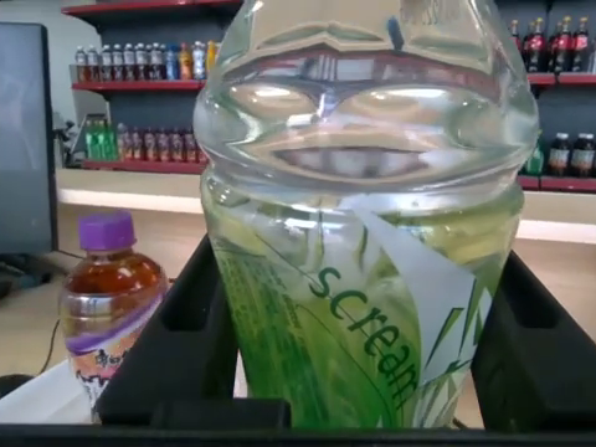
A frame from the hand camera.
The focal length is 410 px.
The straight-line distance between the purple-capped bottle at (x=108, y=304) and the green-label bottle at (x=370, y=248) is 209 millimeters.
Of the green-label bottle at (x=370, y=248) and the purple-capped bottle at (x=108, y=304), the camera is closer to the green-label bottle.
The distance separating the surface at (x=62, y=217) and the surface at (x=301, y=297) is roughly 656 millimeters.
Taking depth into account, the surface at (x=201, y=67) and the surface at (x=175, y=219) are 1444 millimeters apart.
